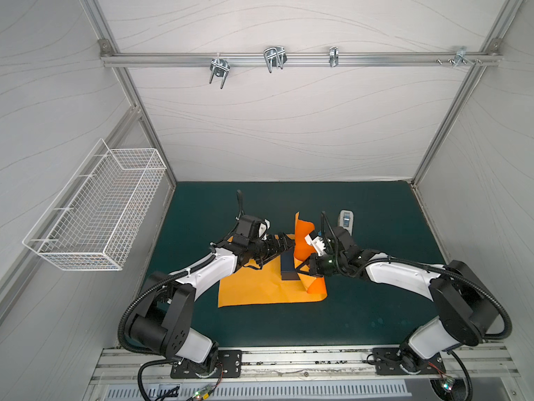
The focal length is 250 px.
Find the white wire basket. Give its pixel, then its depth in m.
(92, 224), 0.693 m
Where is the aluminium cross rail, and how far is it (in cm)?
(108, 59), 79.1 cm
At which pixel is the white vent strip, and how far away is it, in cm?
(184, 392), 70.8 cm
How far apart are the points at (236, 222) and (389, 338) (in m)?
0.614
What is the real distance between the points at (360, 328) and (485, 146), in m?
0.737
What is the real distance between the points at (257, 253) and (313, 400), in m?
0.427
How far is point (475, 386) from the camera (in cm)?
71.8
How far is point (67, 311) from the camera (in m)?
0.648
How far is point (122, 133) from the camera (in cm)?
84.0
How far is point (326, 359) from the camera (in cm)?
76.6
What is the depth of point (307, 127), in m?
1.049
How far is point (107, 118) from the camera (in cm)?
82.2
